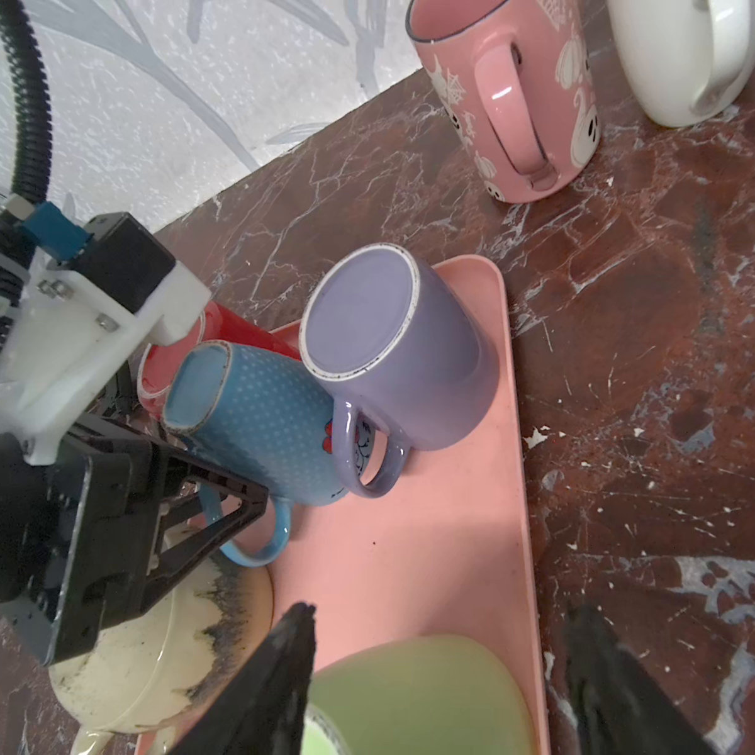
Tap the upside-down purple mug at 394,347 on its left side, camera view. Does the upside-down purple mug at 394,347 end up farther or closer, relative to the blue dotted mug at 265,426?
1: farther
2: closer
Answer: 1
Mirror the photo across its vertical centre line. From the upside-down green mug at 419,693, which way is the blue dotted mug at 265,426 now, left or right?
1: right
2: left
Answer: 1
If the upside-down green mug at 419,693 gets picked up only if it is not closer to the camera than the blue dotted mug at 265,426, does the upside-down green mug at 419,693 get picked up?
1: no
2: yes
Answer: 1
